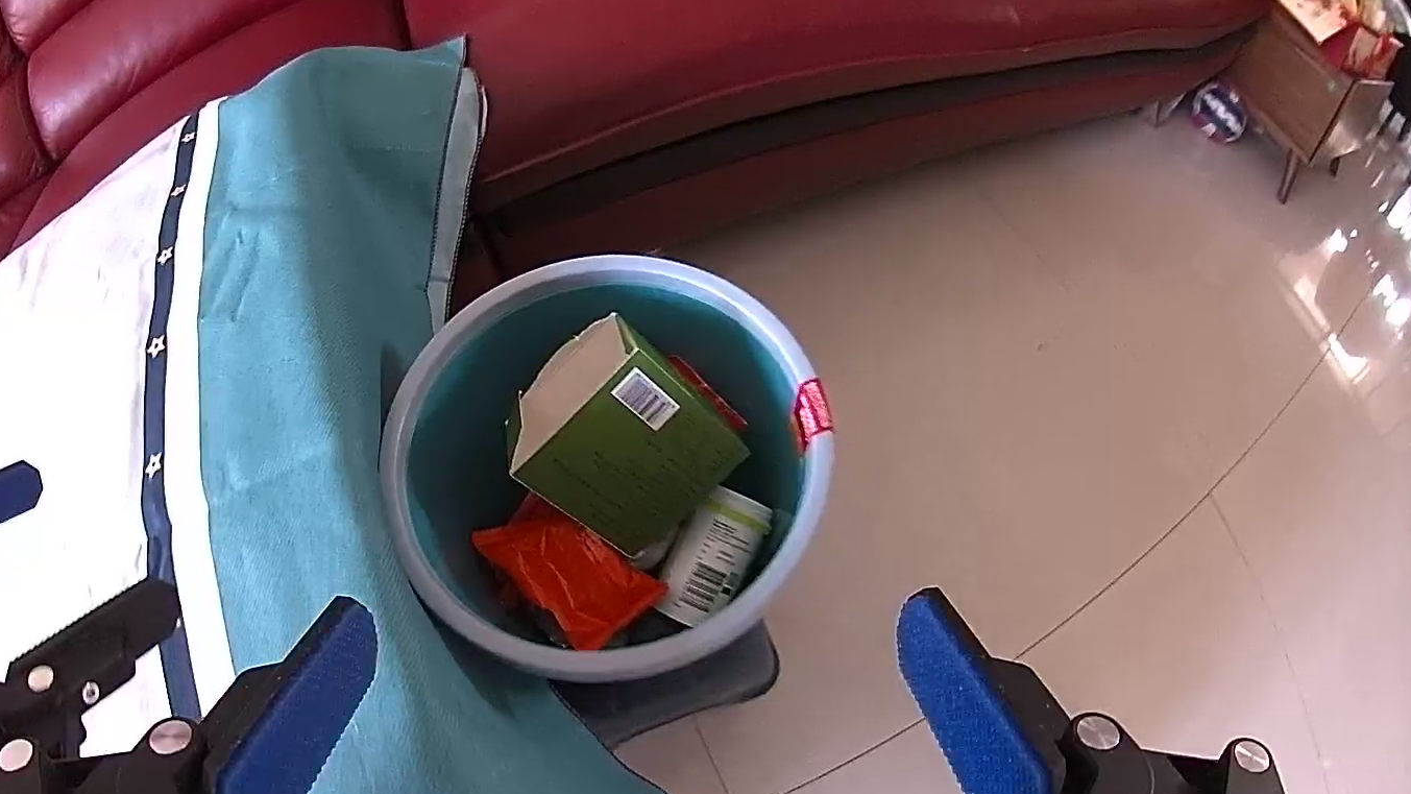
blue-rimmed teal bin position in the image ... (397,459)
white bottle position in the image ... (713,552)
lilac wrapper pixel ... not in this picture
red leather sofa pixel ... (751,9)
